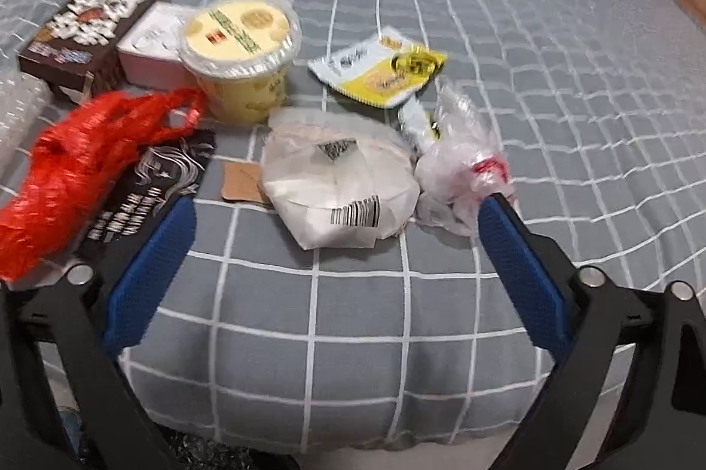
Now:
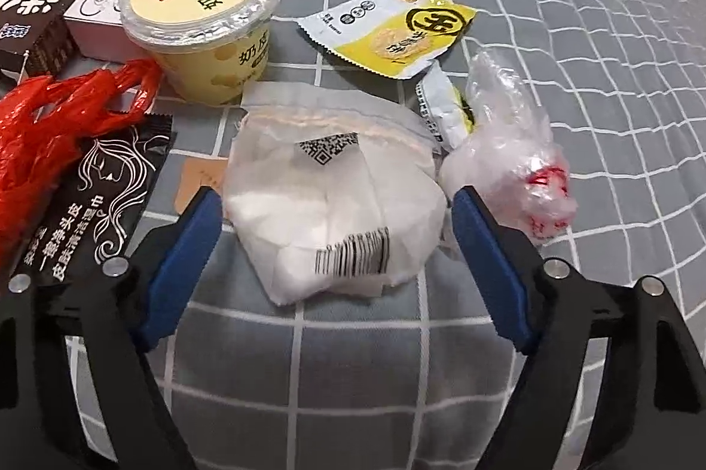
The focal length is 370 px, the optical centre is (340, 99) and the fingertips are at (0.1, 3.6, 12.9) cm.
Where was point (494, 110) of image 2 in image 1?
[454, 126]
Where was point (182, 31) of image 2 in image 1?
[232, 67]
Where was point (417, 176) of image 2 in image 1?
[399, 171]
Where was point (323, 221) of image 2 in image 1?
[334, 196]
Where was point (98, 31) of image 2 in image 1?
[148, 63]
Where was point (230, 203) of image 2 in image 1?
[267, 185]
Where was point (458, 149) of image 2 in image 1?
[427, 152]
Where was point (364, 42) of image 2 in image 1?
[359, 80]
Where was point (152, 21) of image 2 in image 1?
[208, 58]
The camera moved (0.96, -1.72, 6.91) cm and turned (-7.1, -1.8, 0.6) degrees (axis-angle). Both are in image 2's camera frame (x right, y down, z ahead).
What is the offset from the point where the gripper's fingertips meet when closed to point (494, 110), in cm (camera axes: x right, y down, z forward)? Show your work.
Same point in image 1: (454, 126)
Lens distortion: small
Without the rotation = (454, 126) rotated by (7.1, 1.8, -0.6) degrees = (467, 79)
Disparity in y = 79 - 110 = -31 px
Pixels from centre = 79 - 99 = -20 px
Depth = (focal length * move down - pixels from centre * move ahead) / disparity = (370 * (-1.72) - (-20) * 6.91) / (-31) = (-636.4 - (-138.2)) / (-31) = -498.2 / (-31) = 16.1 cm
Right of the camera ~ 7.2 cm
Down from the camera ~ 0.5 cm
Offset = (right, down, depth) - fingertips = (7.2, 0.5, 16.1) - (0.1, 3.6, 12.9) = (7.1, -3.1, 3.2) cm
Between the fingers? no
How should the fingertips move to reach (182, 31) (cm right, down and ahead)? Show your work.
Same point in image 1: (232, 67)
Lens distortion: too large to triangulate
Depth by eye ~ 15.0 cm
Right of the camera ~ -6.9 cm
Down from the camera ~ -3.0 cm
Offset = (right, down, depth) - fingertips = (-6.9, -3.0, 15.0) - (0.1, 3.6, 12.9) = (-7.0, -6.6, 2.1) cm
Between the fingers? no
